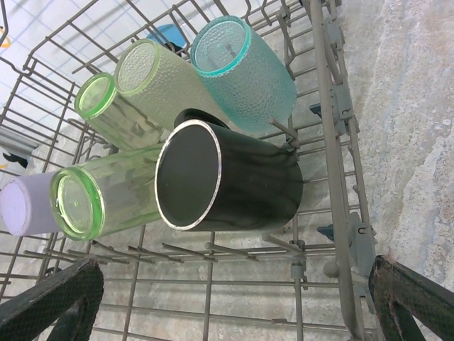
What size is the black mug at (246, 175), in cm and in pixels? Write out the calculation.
True span ~ 12.5 cm
Endpoints: (155, 174), (301, 177)
Span in pixels = sqrt((301 - 155)**2 + (177 - 174)**2) = 146 px
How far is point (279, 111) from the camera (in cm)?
26.8
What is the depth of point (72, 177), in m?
0.217
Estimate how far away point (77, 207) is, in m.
0.217
